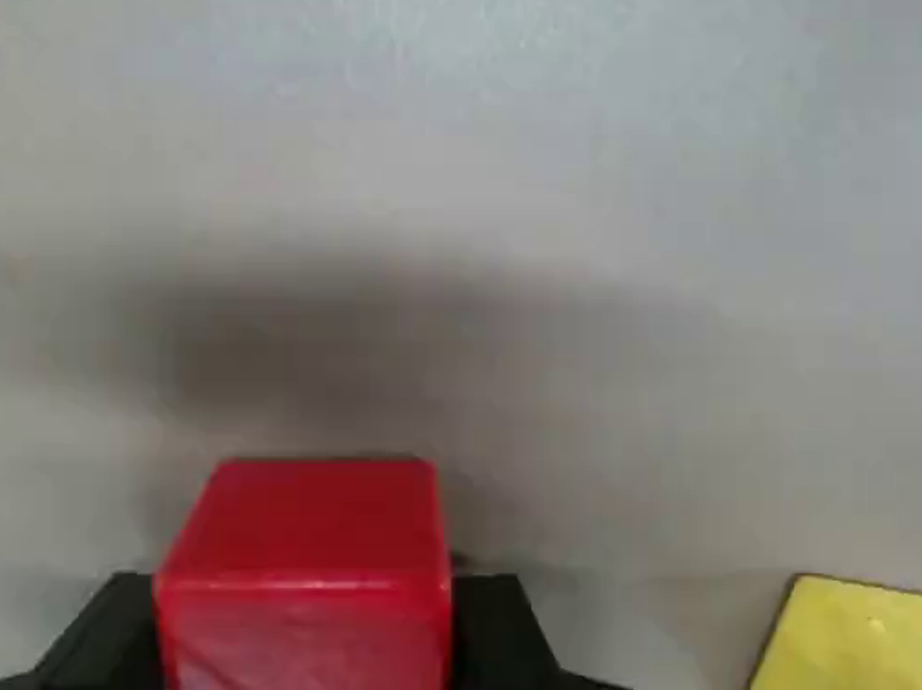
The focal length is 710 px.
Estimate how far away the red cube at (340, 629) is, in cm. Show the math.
Actual span ≈ 4.6 cm
Opposite edges: (159, 629), (450, 629)
Apparent span = 450 - 159 = 291 px
Depth = focal length × actual span / apparent span = 710 × 4.6 / 291 = 11.2 cm
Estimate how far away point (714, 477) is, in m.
0.157
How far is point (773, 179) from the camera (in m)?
0.138
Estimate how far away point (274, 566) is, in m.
0.113
